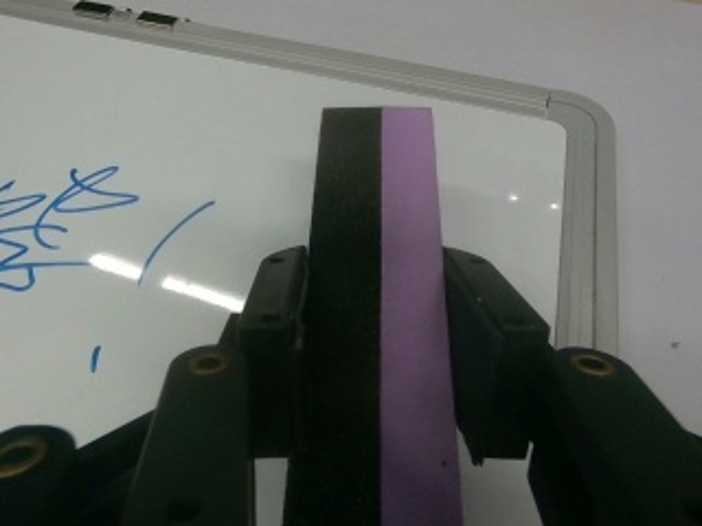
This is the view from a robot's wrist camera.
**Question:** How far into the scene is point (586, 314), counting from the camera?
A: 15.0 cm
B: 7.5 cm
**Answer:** A: 15.0 cm

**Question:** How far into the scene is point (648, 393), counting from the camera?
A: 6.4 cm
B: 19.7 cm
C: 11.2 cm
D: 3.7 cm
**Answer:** A: 6.4 cm

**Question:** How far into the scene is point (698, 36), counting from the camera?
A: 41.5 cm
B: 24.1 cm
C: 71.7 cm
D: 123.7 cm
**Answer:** B: 24.1 cm

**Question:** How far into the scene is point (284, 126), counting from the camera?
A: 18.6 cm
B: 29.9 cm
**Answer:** A: 18.6 cm

